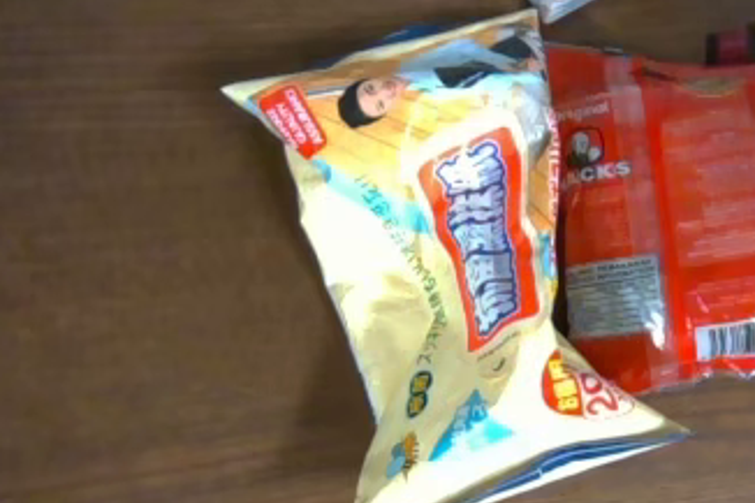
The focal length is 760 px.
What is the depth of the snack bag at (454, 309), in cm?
29.7
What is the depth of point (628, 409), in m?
0.271
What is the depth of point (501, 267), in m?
0.281
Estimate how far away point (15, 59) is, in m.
0.323
